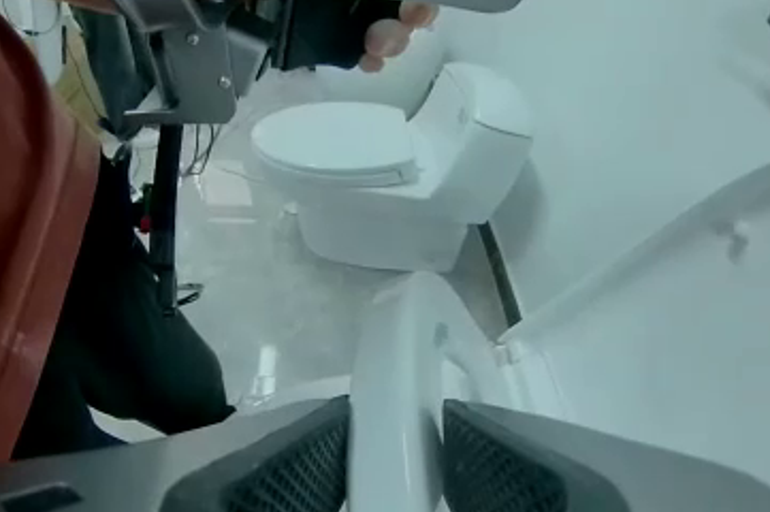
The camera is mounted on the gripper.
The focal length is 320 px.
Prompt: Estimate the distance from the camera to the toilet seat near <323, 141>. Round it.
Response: Around 75cm.

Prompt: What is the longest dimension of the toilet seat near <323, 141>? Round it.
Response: 39cm, roughly.

